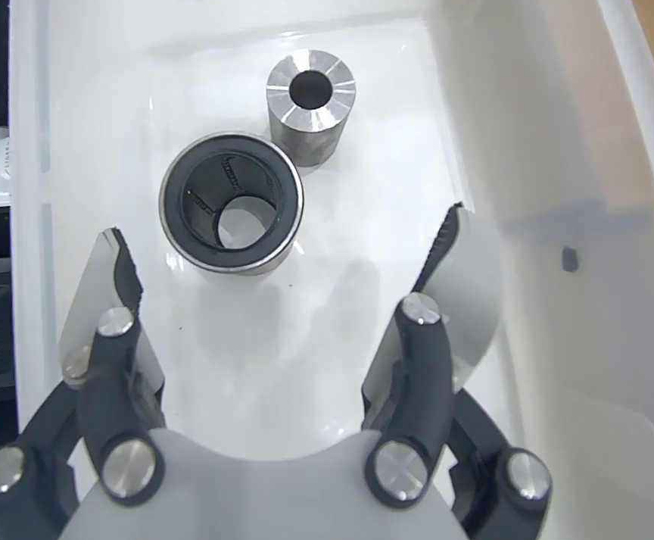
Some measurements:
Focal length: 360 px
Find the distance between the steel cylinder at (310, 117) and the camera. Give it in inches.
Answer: ~5.6 in.
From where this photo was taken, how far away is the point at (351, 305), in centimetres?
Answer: ~19.4 cm.
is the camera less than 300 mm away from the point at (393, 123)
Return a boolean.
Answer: True
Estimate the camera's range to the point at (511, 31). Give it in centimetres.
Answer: ~14.7 cm.
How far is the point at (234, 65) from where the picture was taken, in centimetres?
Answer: ~18.9 cm.
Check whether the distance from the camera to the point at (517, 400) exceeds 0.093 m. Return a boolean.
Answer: True
